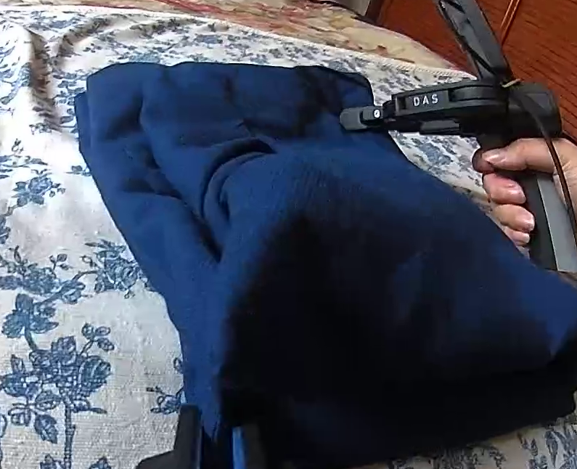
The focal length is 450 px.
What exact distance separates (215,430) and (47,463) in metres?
0.048

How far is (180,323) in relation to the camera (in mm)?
152

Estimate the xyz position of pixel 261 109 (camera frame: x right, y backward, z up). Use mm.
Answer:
(-14, -255, 74)

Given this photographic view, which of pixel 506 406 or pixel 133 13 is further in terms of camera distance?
pixel 133 13

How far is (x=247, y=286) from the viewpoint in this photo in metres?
0.105

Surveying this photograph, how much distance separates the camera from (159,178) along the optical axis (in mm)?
181

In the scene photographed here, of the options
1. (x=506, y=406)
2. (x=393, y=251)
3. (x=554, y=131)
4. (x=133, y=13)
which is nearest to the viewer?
(x=393, y=251)

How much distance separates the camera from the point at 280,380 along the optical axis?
0.114m

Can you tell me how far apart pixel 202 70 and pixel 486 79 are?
0.192 metres

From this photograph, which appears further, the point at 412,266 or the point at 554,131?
the point at 554,131

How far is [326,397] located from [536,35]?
1.364 m

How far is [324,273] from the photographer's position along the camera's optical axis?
118 millimetres

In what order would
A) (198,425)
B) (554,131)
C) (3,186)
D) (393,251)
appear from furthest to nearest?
1. (554,131)
2. (3,186)
3. (393,251)
4. (198,425)

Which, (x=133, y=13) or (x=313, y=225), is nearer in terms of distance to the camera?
(x=313, y=225)

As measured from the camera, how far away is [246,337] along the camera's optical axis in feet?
0.353

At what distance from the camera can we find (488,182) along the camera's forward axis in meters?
0.311

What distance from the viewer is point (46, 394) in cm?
11.1

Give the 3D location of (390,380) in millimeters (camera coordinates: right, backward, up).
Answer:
(33, -134, -45)

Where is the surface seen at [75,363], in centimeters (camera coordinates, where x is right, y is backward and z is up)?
(-6.6, -12.4, -3.9)

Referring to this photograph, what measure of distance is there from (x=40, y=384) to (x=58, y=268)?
65 millimetres

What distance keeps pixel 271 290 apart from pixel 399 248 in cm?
4.5

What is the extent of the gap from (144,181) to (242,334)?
0.330 ft

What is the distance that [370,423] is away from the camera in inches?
5.21
